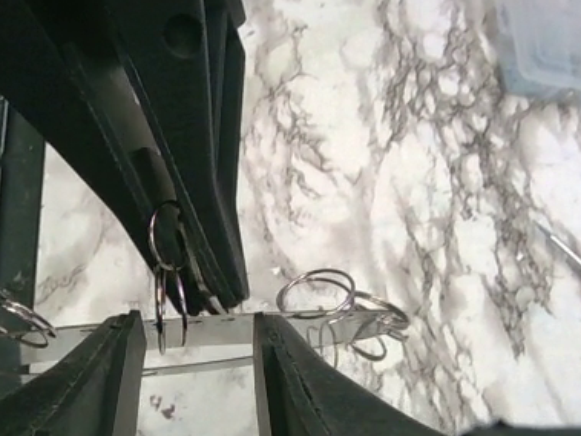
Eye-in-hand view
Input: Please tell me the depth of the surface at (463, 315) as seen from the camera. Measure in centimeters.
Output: Around 49.8 centimeters.
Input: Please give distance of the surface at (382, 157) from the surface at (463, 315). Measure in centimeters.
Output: Roughly 14.8 centimeters.
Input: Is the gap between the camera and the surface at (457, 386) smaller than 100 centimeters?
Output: Yep
